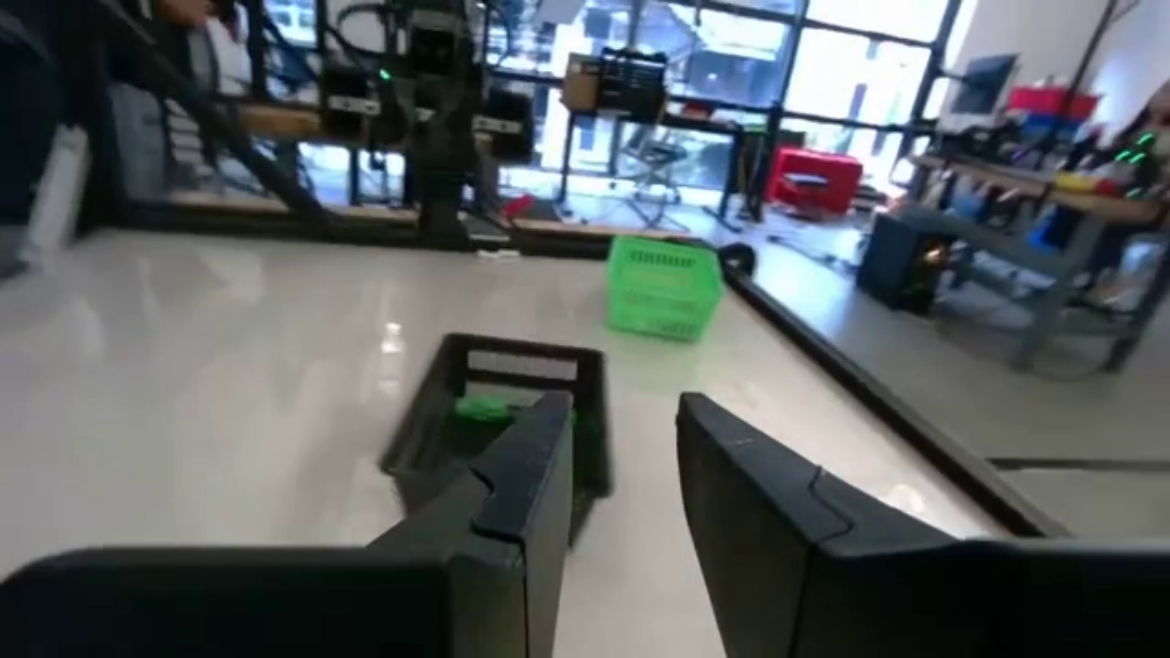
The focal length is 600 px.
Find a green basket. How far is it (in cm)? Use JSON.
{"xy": [668, 289], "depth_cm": 55.6}
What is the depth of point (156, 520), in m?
0.290
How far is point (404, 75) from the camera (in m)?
0.511
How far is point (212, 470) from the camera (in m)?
0.327
